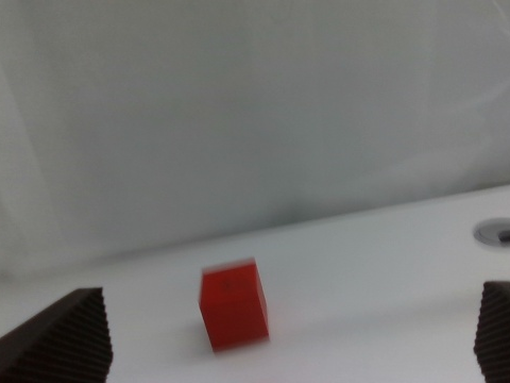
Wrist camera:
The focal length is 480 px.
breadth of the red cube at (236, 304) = 5.3 cm
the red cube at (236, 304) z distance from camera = 39.7 cm
